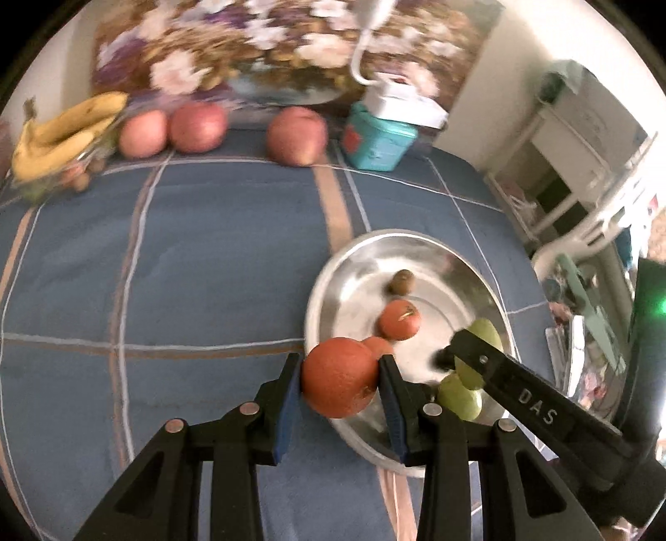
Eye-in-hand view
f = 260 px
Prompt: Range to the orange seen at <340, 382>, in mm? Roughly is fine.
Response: The camera is 101 mm from the orange seen at <340, 382>.

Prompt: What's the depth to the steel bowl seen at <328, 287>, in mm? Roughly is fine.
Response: Estimated at 194 mm.

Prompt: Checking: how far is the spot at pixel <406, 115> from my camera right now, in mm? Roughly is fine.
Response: The depth is 260 mm.

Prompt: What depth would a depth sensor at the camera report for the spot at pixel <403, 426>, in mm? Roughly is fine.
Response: Somewhere near 68 mm.

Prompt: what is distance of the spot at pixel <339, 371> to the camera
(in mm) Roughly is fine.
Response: Around 101 mm.

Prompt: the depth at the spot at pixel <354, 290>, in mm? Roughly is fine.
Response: 229 mm.

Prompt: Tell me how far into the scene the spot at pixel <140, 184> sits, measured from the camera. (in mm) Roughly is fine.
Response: 202 mm or so.

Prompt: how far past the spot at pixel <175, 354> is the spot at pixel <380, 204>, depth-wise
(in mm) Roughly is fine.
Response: 137 mm.

